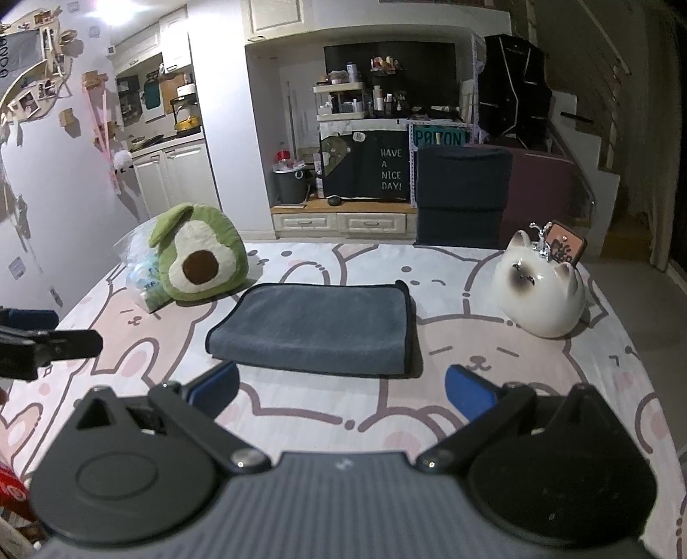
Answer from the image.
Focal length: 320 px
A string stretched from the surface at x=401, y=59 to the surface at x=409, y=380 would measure 230.9 cm.
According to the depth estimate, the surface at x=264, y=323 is 49.3 cm from the camera.
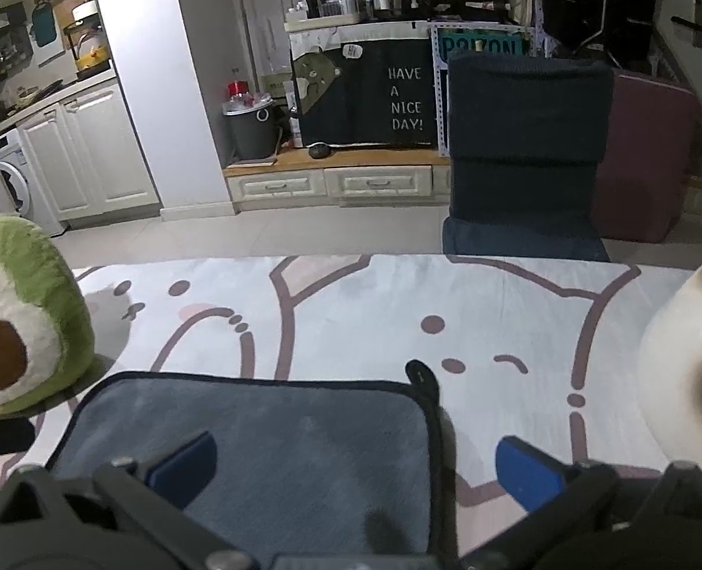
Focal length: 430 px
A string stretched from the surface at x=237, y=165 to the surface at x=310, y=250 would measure 63.6 cm.
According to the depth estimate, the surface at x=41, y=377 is 30.7 cm from the camera.
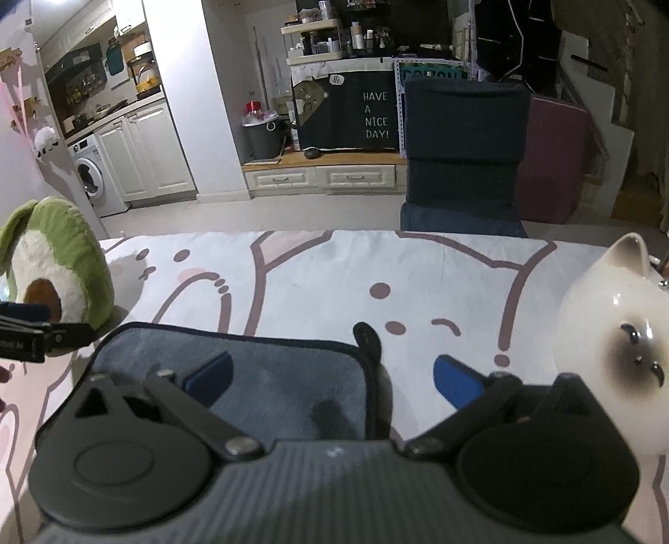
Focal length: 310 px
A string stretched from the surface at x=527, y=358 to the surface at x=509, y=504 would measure 22.7 cm.
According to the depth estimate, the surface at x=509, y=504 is 3.6 cm from the camera.
